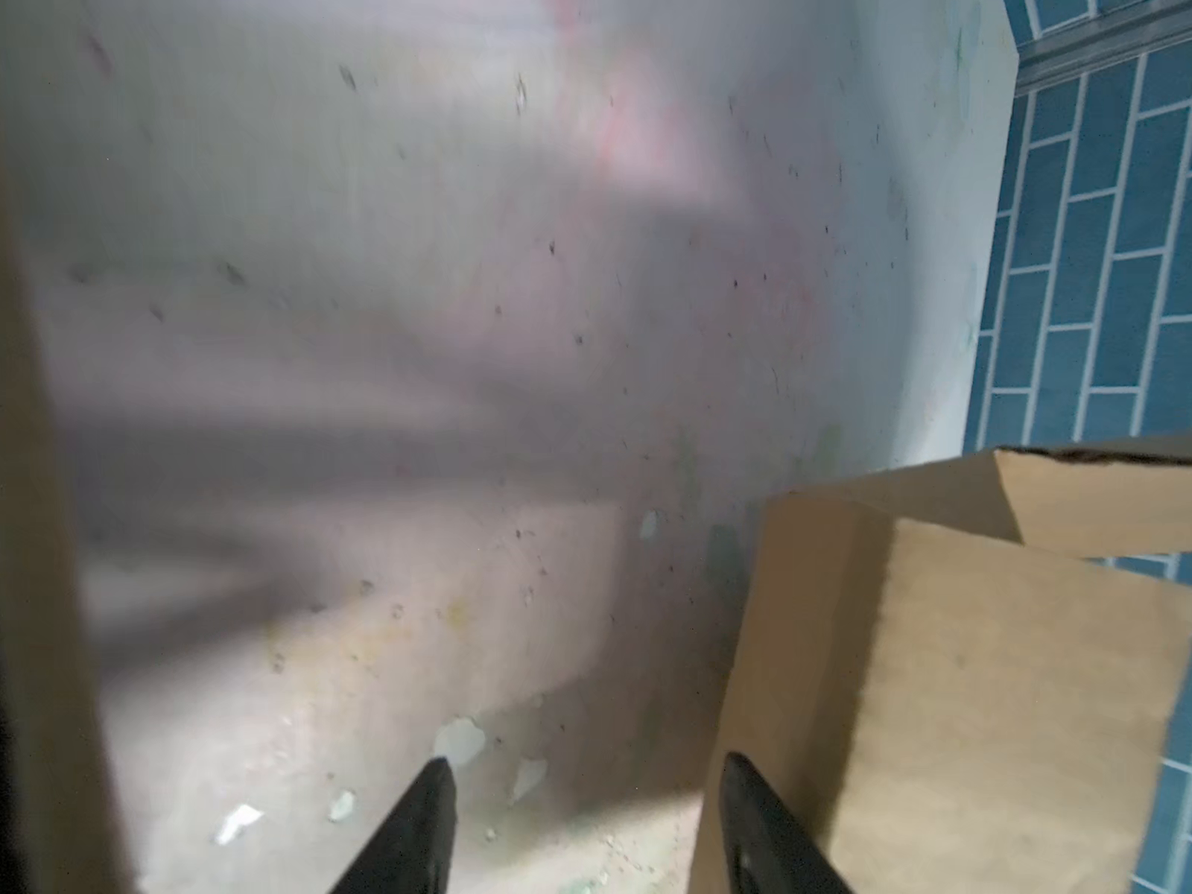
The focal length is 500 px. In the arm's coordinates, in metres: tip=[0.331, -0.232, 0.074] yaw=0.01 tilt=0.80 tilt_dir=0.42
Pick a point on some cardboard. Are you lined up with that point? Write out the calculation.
Cardboard: at (986, 678)
Spot straight below the gripper: (420, 656)
Offset right in the image ≈ 0.077 m
Offset up in the image ≈ 0.009 m (measured in the arm's xy plane; from this camera angle, the point appears below the landing spot)
Image right, in the arm's axes = (cos(yaw), sin(yaw)) = (cos(0.01), sin(0.01)) = (1.000, 0.010)
Image up, in the arm's axes = (-sin(yaw), cos(yaw)) = (-0.010, 1.000)
Move = offset right · image right + offset up · image up = 0.077 · (1.000, 0.010) + 0.009 · (-0.010, 1.000) = (0.077, 0.010) m
Target = tip + move = (0.331, -0.232) + (0.077, 0.010) = (0.408, -0.222) m
Distance to move = √(0.077² + 0.010²) = 0.078 m
Lined up (within 0.02 m)? 0.078 ≥ 0.02, so no
